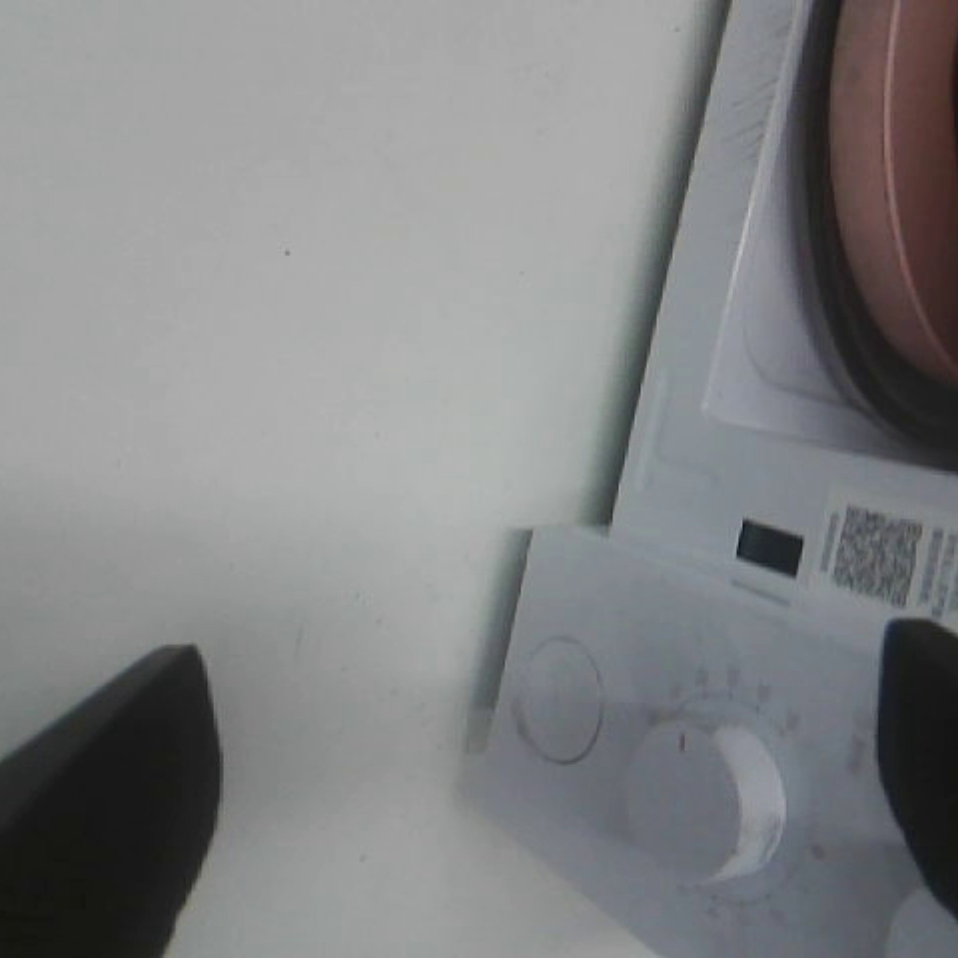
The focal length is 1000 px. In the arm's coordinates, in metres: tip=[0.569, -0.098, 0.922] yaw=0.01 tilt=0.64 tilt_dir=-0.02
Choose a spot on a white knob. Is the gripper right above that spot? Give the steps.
White knob: at (703, 787)
Going straight down, the gripper lands at: (107, 363)
Error right in the image ≈ 0.090 m
Error up in the image ≈ -0.091 m
Image right, in the arm's axes = (cos(yaw), sin(yaw)) = (cos(0.01), sin(0.01)) = (1.000, 0.010)
Image up, in the arm's axes = (-sin(yaw), cos(yaw)) = (-0.010, 1.000)
Move = error right × image right + error up × image up = 0.090 × (1.000, 0.010) + (-0.091) × (-0.010, 1.000) = (0.091, -0.090) m
Target = tip + move = (0.569, -0.098) + (0.091, -0.090) = (0.660, -0.188) m
Length of the move = √(0.091² + (-0.090)²) = 0.128 m
Lined up (within 0.02 m)? 0.128 ≥ 0.02, so no
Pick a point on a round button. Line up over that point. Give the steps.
Round button: at (561, 689)
Going straight down, the gripper lands at: (107, 363)
Error right in the image ≈ 0.101 m
Error up in the image ≈ -0.106 m
Image right, in the arm's axes = (cos(yaw), sin(yaw)) = (cos(0.01), sin(0.01)) = (1.000, 0.010)
Image up, in the arm's axes = (-sin(yaw), cos(yaw)) = (-0.010, 1.000)
Move = error right × image right + error up × image up = 0.101 × (1.000, 0.010) + (-0.106) × (-0.010, 1.000) = (0.102, -0.105) m
Target = tip + move = (0.569, -0.098) + (0.102, -0.105) = (0.671, -0.203) m
Length of the move = √(0.102² + (-0.105)²) = 0.146 m
Lined up to begin with (within 0.02 m)? 0.146 ≥ 0.02, so no
